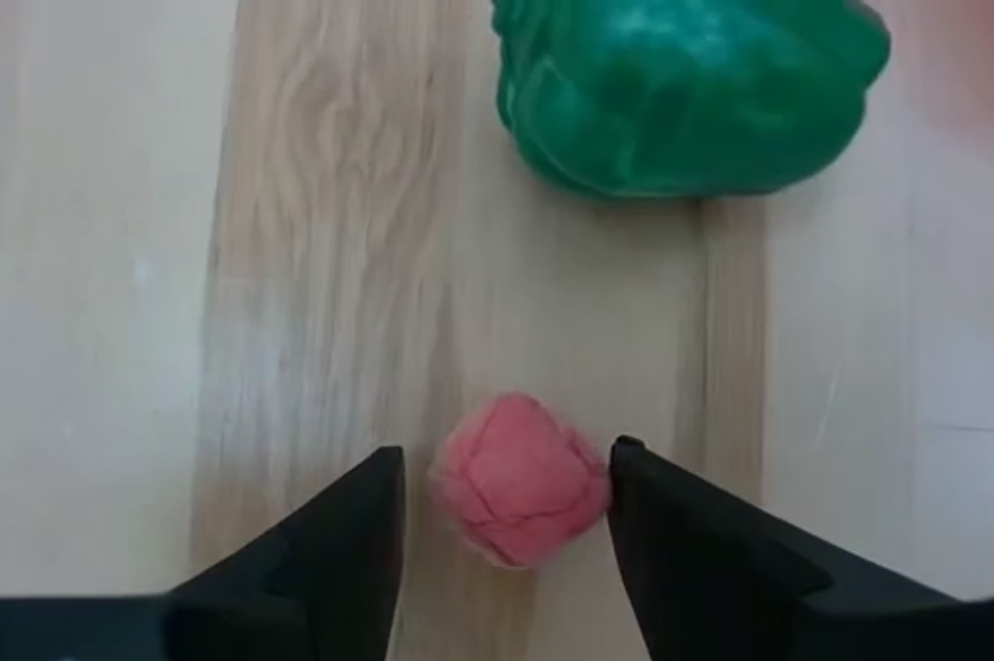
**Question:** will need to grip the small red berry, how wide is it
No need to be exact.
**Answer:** 1 inch

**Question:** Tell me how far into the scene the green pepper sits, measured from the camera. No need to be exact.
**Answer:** 3 inches

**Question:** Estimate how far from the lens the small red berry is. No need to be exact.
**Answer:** 4 inches

